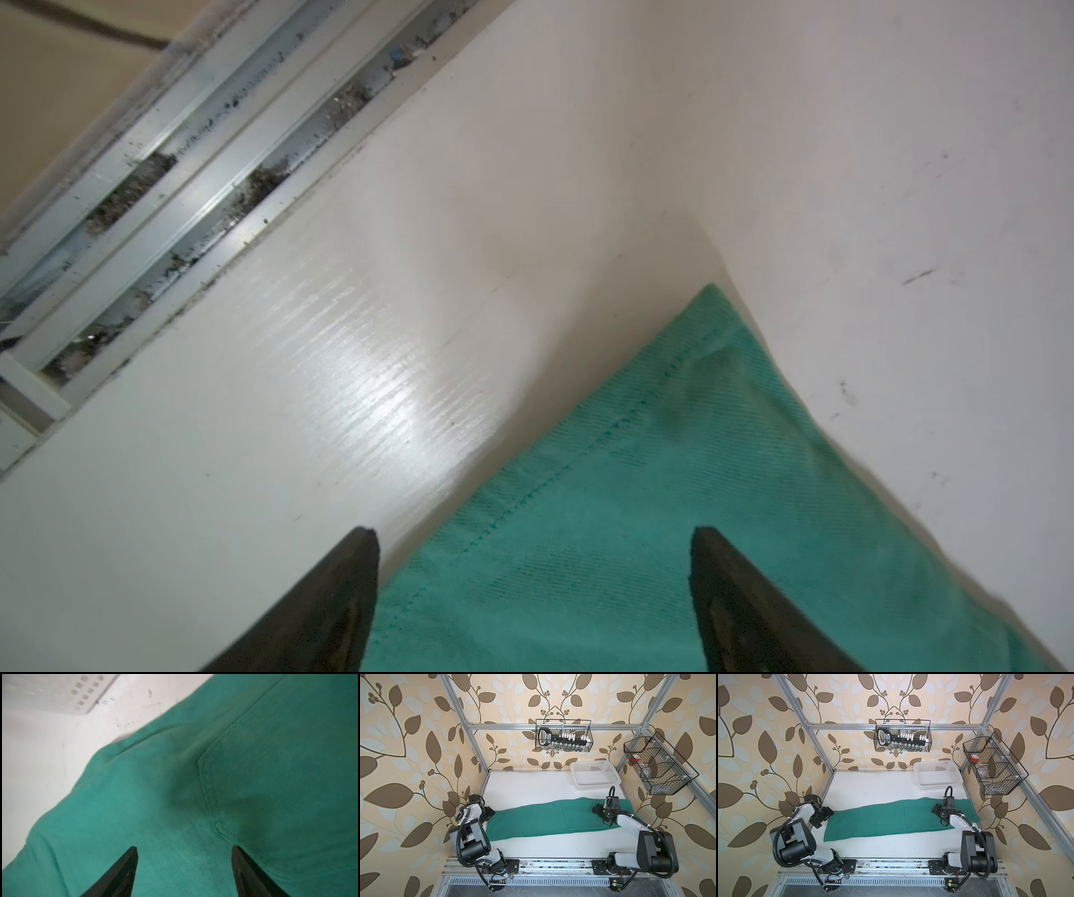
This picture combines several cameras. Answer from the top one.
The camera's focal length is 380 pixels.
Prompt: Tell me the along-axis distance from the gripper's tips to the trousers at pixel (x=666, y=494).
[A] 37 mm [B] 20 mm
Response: A

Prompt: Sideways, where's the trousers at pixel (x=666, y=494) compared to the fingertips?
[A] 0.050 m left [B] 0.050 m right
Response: B

